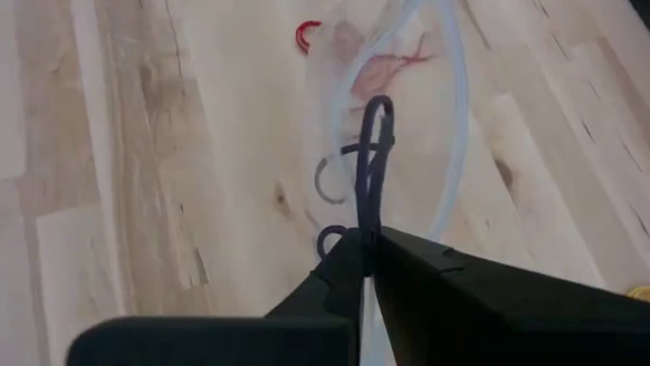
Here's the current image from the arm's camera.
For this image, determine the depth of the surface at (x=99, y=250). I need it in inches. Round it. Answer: Roughly 10 in from the viewpoint.
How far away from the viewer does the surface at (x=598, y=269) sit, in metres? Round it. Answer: About 0.28 m from the camera.
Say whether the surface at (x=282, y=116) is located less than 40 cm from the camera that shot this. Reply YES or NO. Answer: YES
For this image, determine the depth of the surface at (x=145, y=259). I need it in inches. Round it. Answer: The surface at (x=145, y=259) sits about 10 in away.
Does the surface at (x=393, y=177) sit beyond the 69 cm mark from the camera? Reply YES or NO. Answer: NO
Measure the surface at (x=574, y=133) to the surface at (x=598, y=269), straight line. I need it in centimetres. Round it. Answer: Roughly 12 cm.
